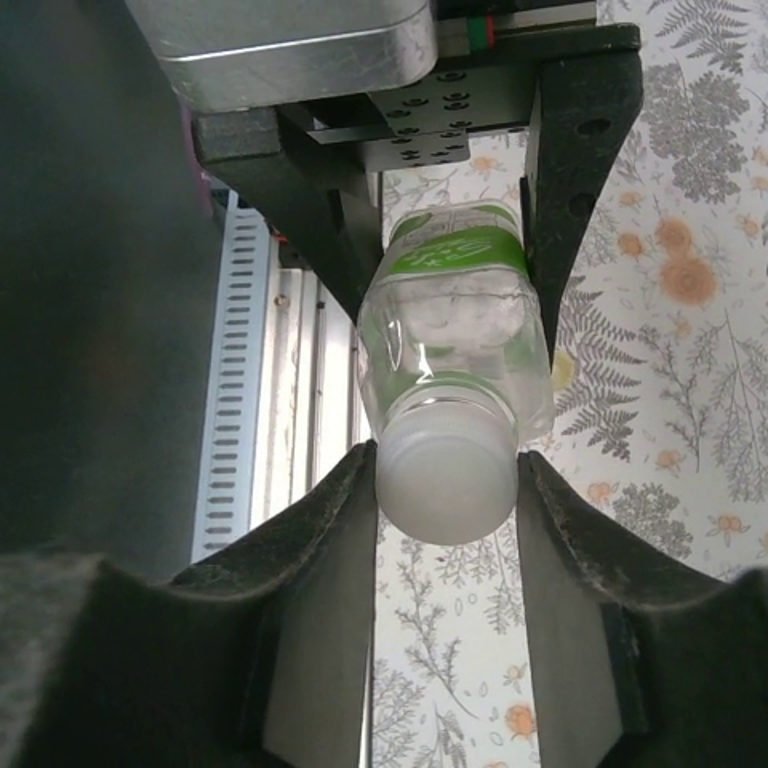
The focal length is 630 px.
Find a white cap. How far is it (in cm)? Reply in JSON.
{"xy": [445, 456], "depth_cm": 13.7}
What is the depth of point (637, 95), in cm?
13.4
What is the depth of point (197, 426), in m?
0.484
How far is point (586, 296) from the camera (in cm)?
51.7
